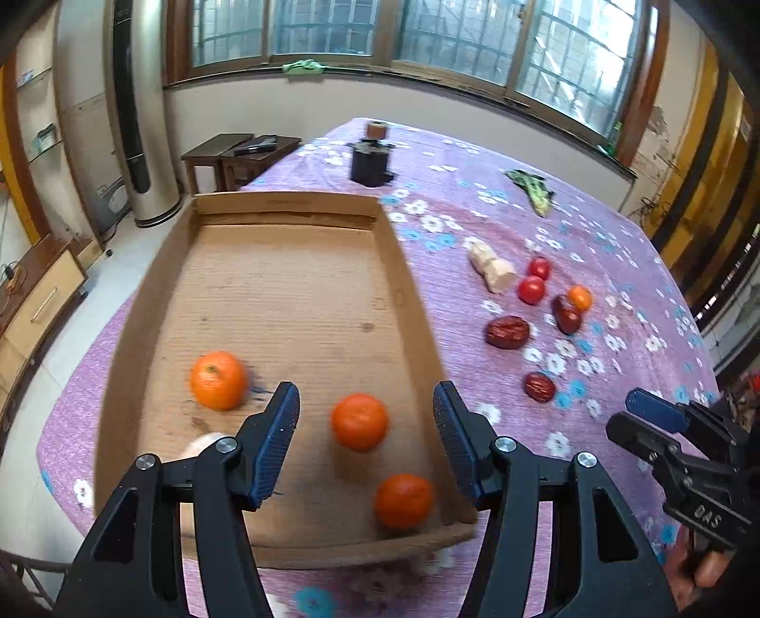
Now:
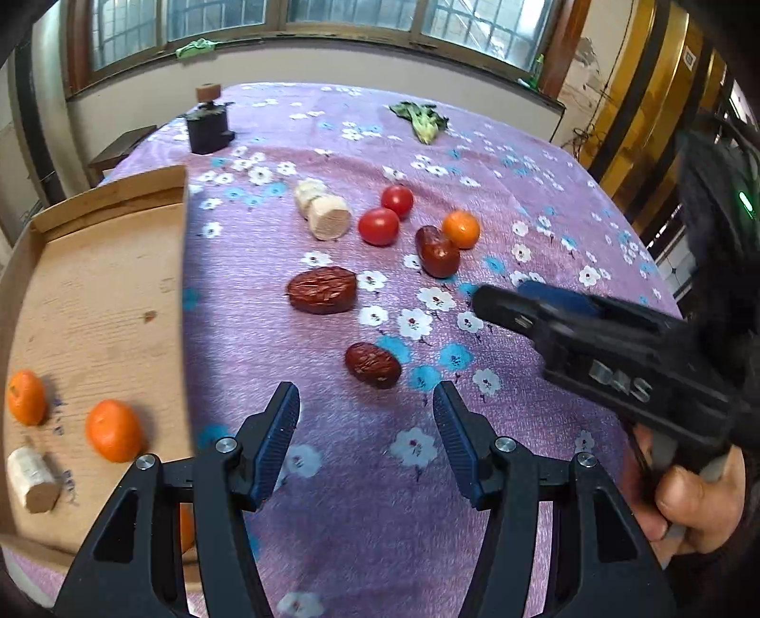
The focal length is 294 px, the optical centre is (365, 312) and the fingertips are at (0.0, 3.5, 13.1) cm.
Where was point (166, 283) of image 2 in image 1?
[377, 302]
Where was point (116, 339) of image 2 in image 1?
[332, 341]
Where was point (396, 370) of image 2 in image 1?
[554, 392]
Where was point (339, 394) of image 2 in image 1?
[519, 405]
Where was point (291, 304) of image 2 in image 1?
[485, 339]
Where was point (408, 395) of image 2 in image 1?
[554, 409]
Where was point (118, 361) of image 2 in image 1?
[339, 361]
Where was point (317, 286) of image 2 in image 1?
[510, 329]
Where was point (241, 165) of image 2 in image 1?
[413, 209]
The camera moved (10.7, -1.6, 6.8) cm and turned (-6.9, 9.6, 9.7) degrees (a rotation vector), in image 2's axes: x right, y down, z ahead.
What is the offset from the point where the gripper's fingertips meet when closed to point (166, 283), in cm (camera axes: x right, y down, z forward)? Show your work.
Same point in image 1: (377, 302)
Lens distortion: too large to triangulate
Depth ≈ 17.5 cm
Right of the camera ≈ -14.3 cm
Down from the camera ≈ -2.0 cm
From the fingertips = (right, down, depth) - fingertips = (-14.3, -2.0, 17.5) - (0.0, 3.5, 13.1) = (-14.3, -5.5, 4.4) cm
Would the fingertips close on that exact spot? no
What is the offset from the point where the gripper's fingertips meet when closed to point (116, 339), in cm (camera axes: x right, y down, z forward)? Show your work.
Same point in image 1: (332, 341)
Lens distortion: too large to triangulate
Depth ≈ 14.1 cm
Right of the camera ≈ -16.4 cm
Down from the camera ≈ 1.8 cm
From the fingertips = (right, down, depth) - fingertips = (-16.4, 1.8, 14.1) - (0.0, 3.5, 13.1) = (-16.4, -1.7, 1.0) cm
Would the fingertips close on that exact spot? no
